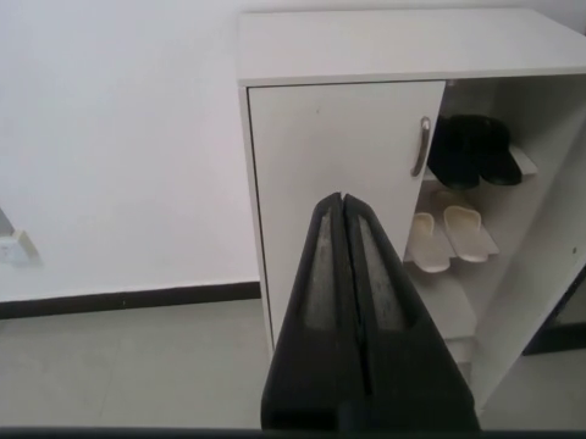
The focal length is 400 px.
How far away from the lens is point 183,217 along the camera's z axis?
88.5 centimetres

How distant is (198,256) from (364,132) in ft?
2.002

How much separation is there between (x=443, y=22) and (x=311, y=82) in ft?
0.950

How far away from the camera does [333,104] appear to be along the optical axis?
452 millimetres

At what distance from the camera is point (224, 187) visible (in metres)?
0.839

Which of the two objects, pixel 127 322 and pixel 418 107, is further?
pixel 127 322

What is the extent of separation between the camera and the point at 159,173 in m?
0.806

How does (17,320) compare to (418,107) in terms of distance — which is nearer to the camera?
(418,107)

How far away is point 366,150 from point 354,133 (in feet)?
0.103

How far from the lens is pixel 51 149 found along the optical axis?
2.477ft

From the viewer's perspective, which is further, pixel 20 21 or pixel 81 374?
pixel 81 374

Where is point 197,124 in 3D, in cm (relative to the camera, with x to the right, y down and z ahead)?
(-17.5, -17.3, 74.3)

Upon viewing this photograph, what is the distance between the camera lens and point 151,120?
2.403 feet

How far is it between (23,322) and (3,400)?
0.637ft

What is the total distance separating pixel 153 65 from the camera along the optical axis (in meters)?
0.673

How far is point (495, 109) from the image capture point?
0.762 meters

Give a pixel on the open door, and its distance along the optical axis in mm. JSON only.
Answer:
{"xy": [556, 238], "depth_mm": 608}

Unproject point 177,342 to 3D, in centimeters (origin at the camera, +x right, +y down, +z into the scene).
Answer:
(-28.4, 30.2, 99.3)
